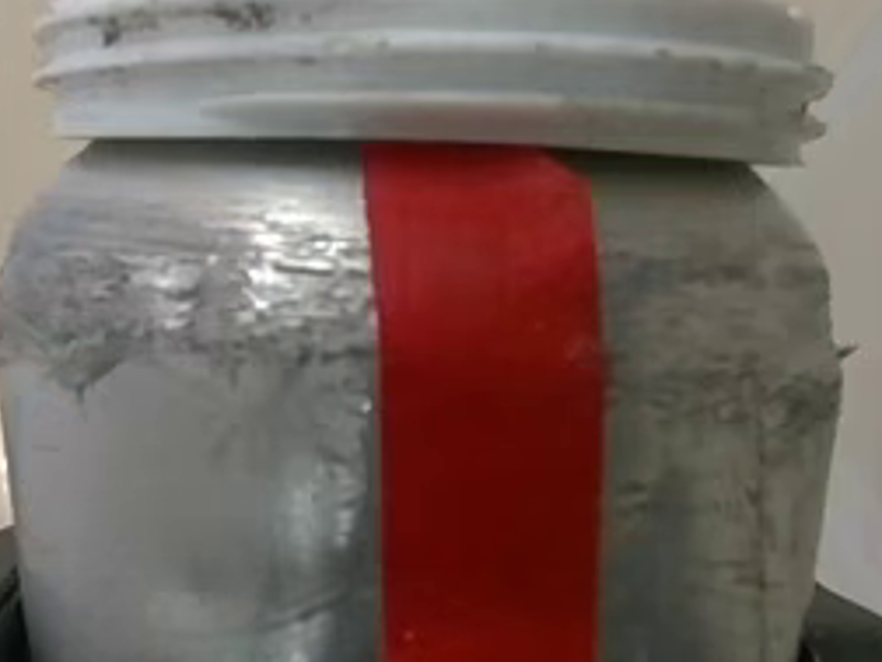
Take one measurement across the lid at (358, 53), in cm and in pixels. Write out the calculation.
True size ≈ 4.0 cm
Edge pixels: (39, 42), (823, 71)
Apparent size = √((823 − 39)² + (71 − 42)²) = 785 px
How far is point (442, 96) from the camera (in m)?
0.063
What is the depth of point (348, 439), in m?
0.061
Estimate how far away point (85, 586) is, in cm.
7.0
